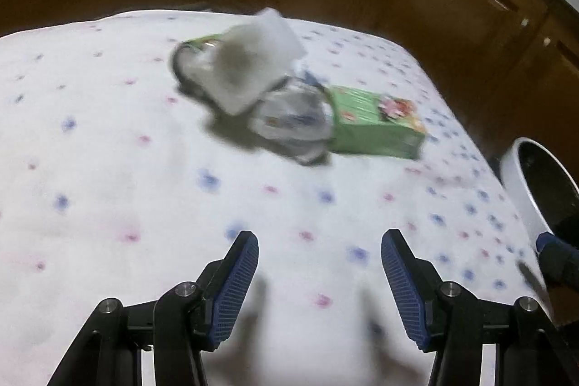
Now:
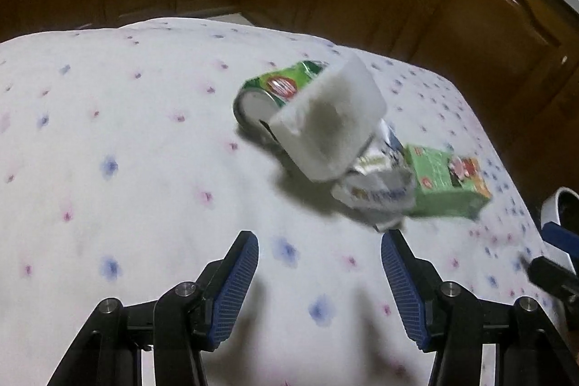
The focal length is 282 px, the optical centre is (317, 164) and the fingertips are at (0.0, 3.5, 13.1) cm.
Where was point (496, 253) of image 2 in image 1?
[443, 194]
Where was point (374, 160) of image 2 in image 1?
[284, 91]
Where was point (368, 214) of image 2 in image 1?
[288, 147]
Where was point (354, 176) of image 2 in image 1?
[265, 105]
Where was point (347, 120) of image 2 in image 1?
[257, 58]
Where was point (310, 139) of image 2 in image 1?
[221, 73]
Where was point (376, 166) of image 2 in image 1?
[283, 93]
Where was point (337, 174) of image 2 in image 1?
[247, 104]
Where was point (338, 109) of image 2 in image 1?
[247, 50]
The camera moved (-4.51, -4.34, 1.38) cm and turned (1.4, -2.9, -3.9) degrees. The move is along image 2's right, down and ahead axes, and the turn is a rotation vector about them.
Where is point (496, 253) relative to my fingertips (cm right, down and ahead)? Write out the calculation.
In image 1: (443, 194)
Lens distortion: too large to triangulate
Estimated depth ≈ 21.4 cm
Right of the camera ≈ 16.8 cm
Down from the camera ≈ 8.4 cm
From the fingertips = (right, down, depth) − fingertips = (16.8, 8.4, 21.4) − (0.0, 3.5, 13.1) = (16.8, 4.9, 8.3) cm
Between the fingers? no
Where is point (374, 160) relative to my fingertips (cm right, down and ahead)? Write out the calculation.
In image 1: (284, 91)
Lens distortion: small
Without the rotation = (284, 91) rotated by (-1.4, 2.9, 3.9) degrees = (303, 97)
Shift in x = 303 − 374 = -71 px
Pixels from centre = 303 − 317 = -14 px
Depth = (focal length × move right − pixels from centre × move ahead) / shift = (282 × (-4.51) − (-14) × 1.38) / (-71) = (-1271.82 − (-19.32)) / (-71) = -1252.5 / (-71) = 17.6 cm
Right of the camera = (x − centre x) × depth / focal length = (374 − 317) × 17.6 / 282 = 3.6 cm
Down from the camera = (y − centre y) × depth / focal length = (160 − 164) × 17.6 / 282 = -0.2 cm
From the fingertips = (right, down, depth) − fingertips = (3.6, -0.2, 17.6) − (0.0, 3.5, 13.1) = (3.6, -3.7, 4.5) cm
Between the fingers? no
